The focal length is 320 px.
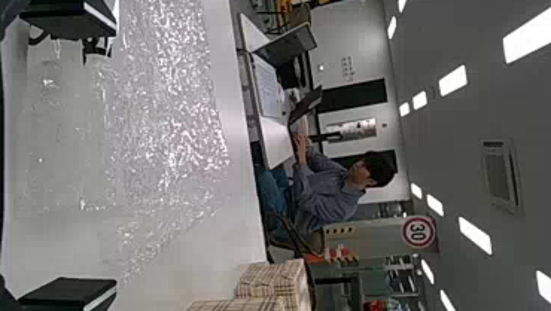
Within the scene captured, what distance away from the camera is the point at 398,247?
7.63 m

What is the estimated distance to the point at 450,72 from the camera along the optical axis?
5025 mm

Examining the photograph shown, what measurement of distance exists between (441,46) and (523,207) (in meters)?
2.98

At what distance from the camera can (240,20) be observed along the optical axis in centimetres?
118.7

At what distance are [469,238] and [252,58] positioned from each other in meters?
5.38

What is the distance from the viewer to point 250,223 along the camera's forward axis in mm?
608

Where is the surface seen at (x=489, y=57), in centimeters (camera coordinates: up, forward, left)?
(113.5, 371.0, -246.3)

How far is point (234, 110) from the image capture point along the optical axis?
626mm

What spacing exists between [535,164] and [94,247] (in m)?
3.87

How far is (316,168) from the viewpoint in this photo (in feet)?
7.14

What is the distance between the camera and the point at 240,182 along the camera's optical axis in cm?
59.3

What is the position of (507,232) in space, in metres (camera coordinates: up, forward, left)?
(-0.936, 3.874, -2.791)

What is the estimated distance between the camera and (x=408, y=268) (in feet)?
32.93

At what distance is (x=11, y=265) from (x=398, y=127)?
407.36 inches

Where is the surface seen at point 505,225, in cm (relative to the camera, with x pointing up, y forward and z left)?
(-85.2, 390.4, -279.4)

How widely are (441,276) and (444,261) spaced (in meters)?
0.63

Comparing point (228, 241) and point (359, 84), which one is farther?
point (359, 84)

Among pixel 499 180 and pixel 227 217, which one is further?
pixel 499 180

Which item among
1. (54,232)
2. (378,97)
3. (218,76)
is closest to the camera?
(54,232)

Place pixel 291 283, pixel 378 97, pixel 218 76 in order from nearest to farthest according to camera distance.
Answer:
pixel 291 283 < pixel 218 76 < pixel 378 97

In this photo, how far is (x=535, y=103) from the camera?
294.3 cm

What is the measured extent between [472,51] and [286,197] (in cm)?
362.4

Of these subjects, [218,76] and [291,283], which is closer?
[291,283]
